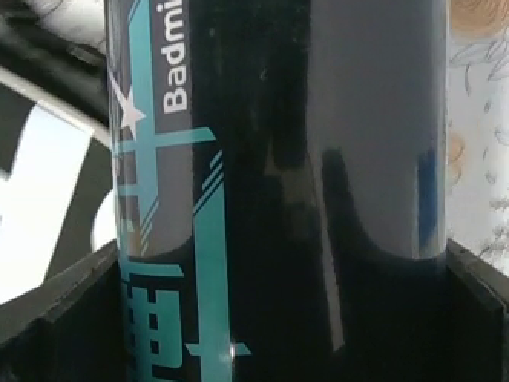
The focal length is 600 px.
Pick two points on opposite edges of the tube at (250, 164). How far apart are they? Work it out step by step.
Physical span: about 6.0 cm
Opposite edges: (114, 164), (445, 164)
Span in pixels = 445 - 114 = 331 px
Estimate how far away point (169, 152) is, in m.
0.099
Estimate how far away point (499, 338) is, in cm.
8.9
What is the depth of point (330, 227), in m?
0.097
